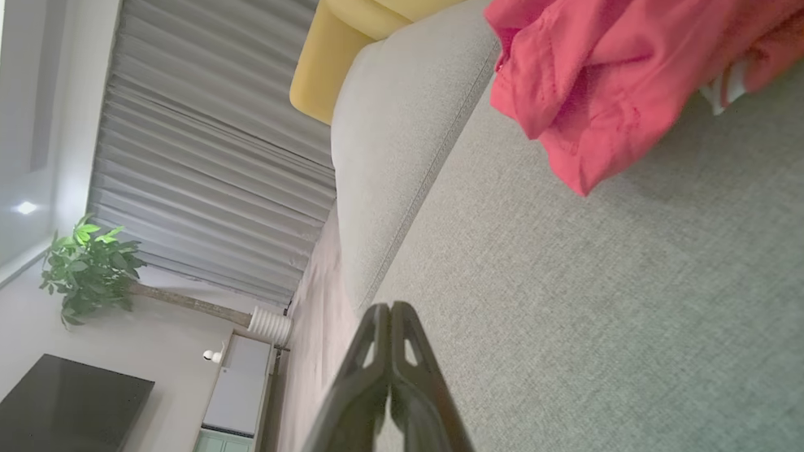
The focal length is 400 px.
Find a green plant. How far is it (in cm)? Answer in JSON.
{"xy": [89, 267], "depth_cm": 311.3}
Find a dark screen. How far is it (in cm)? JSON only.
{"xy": [28, 438], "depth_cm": 212.2}
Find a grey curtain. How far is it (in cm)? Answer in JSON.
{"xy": [214, 145], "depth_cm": 353.8}
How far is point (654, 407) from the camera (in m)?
0.132
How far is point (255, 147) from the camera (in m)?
3.590
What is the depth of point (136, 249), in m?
3.374
